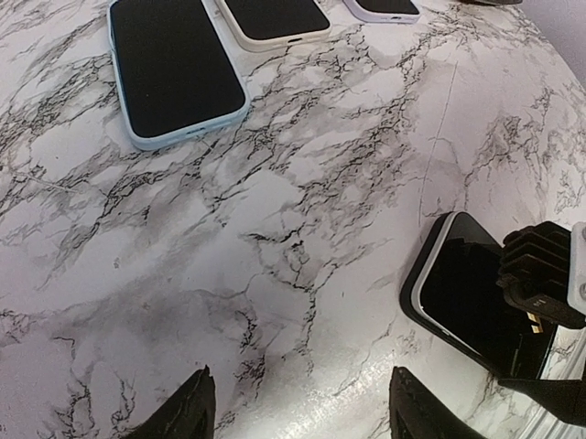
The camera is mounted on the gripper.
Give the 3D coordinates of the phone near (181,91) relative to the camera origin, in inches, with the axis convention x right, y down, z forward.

(-2.8, -3.2, 6.5)

